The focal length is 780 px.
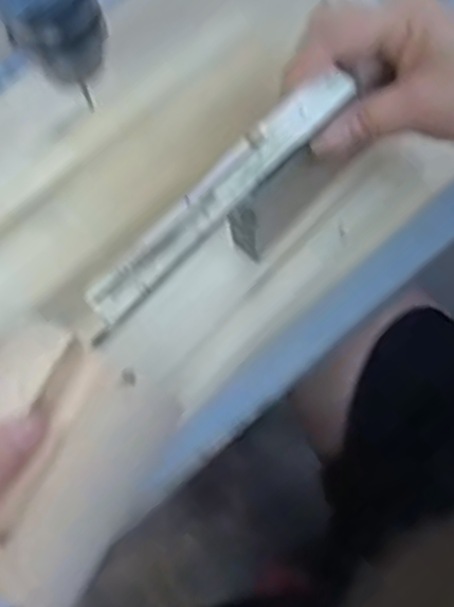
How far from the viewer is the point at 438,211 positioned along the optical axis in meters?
0.444

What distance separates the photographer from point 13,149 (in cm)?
44.3

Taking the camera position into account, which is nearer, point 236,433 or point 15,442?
point 15,442

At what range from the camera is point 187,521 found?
104.3 centimetres

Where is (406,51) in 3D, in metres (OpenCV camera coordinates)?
(0.078, -0.107, 0.343)

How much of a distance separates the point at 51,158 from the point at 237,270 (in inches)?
4.92

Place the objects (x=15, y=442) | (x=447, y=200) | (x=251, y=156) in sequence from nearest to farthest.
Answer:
(x=15, y=442)
(x=251, y=156)
(x=447, y=200)

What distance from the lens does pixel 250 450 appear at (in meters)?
1.053

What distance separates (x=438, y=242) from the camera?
0.449 metres

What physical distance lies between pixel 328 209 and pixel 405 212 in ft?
0.196

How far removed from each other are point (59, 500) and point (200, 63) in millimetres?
272

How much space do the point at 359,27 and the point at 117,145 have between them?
0.534 ft

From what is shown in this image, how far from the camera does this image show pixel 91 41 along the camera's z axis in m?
0.298

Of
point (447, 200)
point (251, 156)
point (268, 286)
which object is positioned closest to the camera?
point (251, 156)

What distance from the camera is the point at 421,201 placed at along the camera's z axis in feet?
1.441

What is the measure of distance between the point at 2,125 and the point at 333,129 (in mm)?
198

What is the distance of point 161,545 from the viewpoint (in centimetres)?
103.0

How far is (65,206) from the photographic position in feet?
1.423

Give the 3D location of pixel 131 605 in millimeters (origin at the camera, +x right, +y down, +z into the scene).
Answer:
(-124, 396, 1003)

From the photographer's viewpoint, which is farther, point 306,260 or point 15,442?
point 306,260

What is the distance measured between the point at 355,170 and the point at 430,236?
7.3 cm

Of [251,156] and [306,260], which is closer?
[251,156]

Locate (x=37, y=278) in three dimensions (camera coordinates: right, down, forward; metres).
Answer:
(-0.097, -0.012, 0.411)
